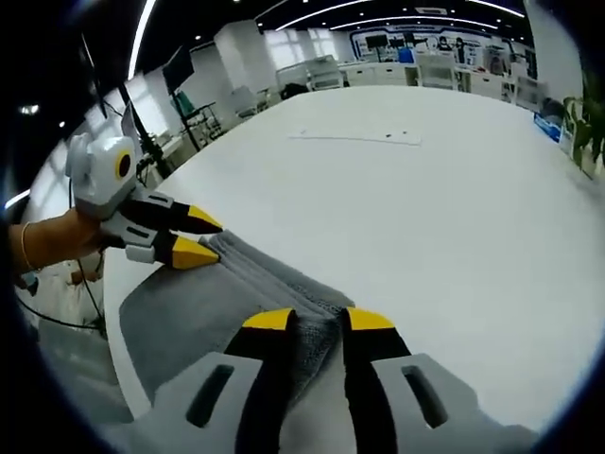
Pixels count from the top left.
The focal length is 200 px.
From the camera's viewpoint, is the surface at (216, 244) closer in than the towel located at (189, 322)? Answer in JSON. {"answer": false}
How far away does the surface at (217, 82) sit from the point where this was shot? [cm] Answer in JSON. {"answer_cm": 356.1}
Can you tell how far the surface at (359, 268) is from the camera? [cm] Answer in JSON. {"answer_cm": 16.3}
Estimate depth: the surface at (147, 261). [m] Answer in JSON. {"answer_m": 0.140}
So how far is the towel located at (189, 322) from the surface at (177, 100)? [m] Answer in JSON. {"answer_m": 1.991}
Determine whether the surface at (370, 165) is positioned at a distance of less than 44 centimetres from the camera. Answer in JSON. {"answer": true}
